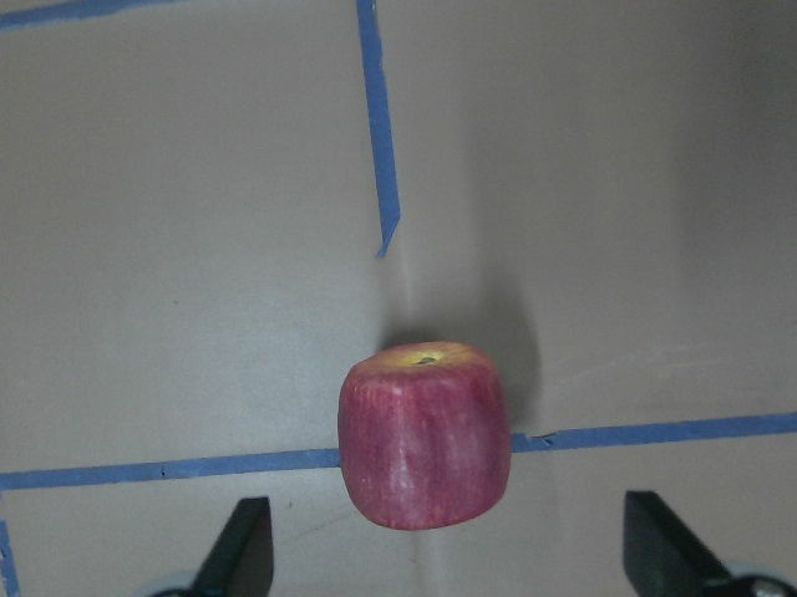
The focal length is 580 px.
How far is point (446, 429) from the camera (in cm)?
22.9
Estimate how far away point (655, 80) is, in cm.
25.8
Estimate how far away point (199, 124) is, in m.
0.280
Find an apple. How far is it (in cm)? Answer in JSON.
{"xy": [425, 442], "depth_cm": 22.8}
